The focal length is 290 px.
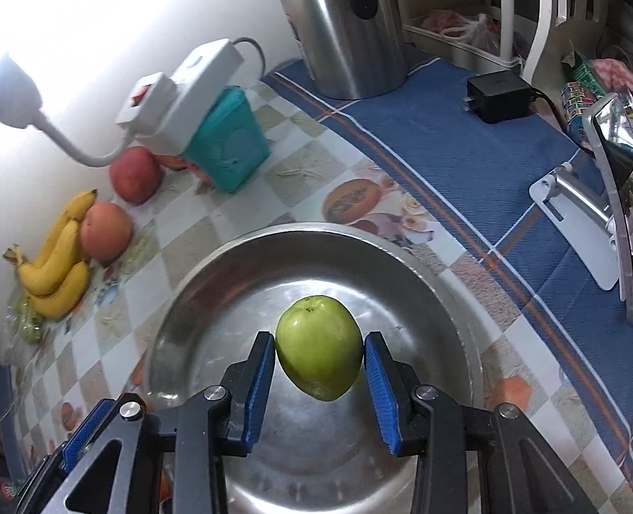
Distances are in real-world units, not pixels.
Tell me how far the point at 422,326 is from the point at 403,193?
0.359 feet

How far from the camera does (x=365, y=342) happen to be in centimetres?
11.1

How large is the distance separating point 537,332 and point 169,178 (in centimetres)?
41.8

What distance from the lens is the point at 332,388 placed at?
111mm

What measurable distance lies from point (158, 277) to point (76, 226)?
0.531ft

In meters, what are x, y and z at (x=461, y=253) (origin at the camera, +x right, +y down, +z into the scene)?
(0.103, -0.003, 0.186)

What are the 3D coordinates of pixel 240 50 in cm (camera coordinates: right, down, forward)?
(-11.1, -30.3, 32.6)

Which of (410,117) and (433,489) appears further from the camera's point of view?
(410,117)

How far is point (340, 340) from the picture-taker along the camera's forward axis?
10.8 centimetres

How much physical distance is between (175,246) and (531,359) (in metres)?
0.32

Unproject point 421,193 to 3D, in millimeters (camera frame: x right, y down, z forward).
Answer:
(85, -52, 216)

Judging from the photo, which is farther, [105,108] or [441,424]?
[105,108]

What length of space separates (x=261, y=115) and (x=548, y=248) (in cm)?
34.0

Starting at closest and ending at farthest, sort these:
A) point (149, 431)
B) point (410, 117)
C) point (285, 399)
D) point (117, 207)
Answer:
point (149, 431) → point (285, 399) → point (410, 117) → point (117, 207)

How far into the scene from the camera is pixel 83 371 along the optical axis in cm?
23.7

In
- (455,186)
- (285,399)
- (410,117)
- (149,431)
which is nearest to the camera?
(149,431)

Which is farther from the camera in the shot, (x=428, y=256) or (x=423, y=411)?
(x=428, y=256)

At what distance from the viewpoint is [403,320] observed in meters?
0.17

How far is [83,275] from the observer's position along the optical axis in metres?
0.28

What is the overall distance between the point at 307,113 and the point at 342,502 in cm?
36.7

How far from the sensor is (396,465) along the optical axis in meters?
0.14

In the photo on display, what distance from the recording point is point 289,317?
114mm

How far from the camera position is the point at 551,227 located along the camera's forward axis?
0.564 ft
